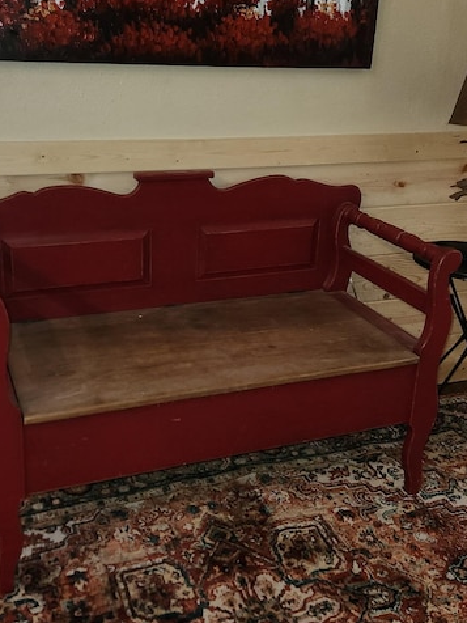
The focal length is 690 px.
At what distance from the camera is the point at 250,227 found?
2.20 m

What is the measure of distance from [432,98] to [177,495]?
1.58 meters

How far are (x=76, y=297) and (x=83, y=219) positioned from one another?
237 millimetres

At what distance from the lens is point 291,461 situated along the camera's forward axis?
2269 mm

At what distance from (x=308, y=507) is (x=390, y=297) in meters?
0.87

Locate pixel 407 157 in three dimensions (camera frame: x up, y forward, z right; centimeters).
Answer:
(54, 238, 61)

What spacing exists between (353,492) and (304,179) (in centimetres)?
100

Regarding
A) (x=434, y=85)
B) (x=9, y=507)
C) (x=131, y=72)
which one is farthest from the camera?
(x=434, y=85)

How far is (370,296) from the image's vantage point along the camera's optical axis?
2518 millimetres

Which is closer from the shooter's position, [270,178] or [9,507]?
[9,507]

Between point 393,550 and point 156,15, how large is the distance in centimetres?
163

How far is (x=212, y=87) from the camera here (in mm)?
2074

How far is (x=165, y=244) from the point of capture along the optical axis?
2115 mm

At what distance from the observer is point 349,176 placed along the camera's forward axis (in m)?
2.34

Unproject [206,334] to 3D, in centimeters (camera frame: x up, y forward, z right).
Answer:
(-6, 200, -8)

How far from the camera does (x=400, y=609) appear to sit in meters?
1.74

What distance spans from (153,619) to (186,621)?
78 mm

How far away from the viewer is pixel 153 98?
202 centimetres

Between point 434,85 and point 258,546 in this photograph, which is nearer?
point 258,546

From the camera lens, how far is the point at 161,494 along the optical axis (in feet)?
6.84

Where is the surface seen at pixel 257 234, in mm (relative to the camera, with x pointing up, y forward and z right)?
(248, 2204, 75)

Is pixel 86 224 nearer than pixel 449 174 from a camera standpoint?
Yes

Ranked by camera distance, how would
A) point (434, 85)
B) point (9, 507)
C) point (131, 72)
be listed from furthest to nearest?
point (434, 85), point (131, 72), point (9, 507)
